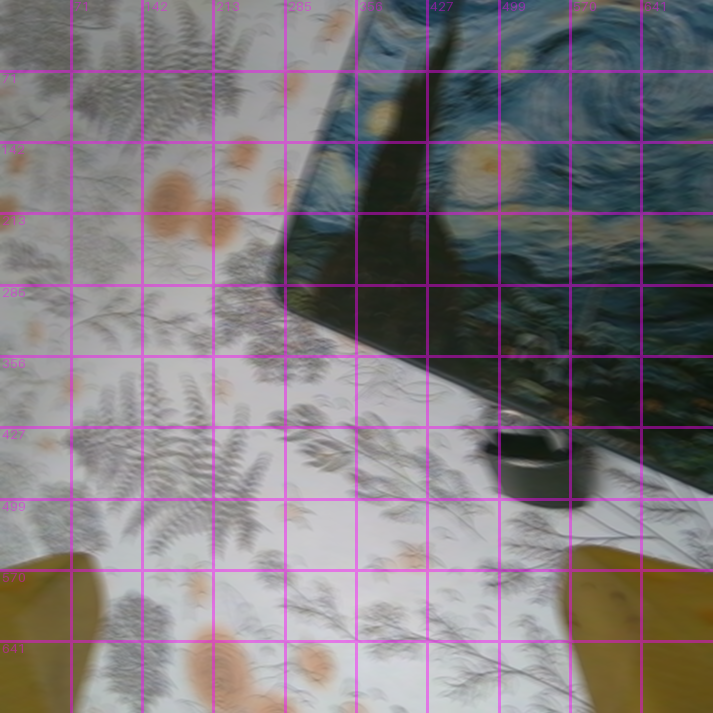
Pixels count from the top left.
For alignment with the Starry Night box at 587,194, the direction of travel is right.
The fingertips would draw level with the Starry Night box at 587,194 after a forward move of 0.079 meters.
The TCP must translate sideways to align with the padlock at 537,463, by 0.069 meters right.
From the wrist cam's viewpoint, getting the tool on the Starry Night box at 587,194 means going up.
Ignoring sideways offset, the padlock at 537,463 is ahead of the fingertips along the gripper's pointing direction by 0.086 meters.
